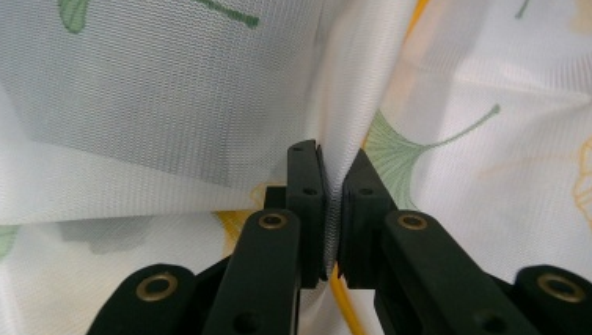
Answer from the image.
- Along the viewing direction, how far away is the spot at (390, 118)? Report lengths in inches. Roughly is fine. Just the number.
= 5
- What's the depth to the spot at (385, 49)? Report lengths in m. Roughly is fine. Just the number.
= 0.08
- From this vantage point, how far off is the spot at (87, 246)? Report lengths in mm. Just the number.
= 116
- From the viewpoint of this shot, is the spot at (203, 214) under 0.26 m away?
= Yep
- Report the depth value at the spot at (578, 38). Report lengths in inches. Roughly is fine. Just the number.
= 6
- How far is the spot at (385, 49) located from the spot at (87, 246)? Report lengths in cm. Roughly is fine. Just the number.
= 11
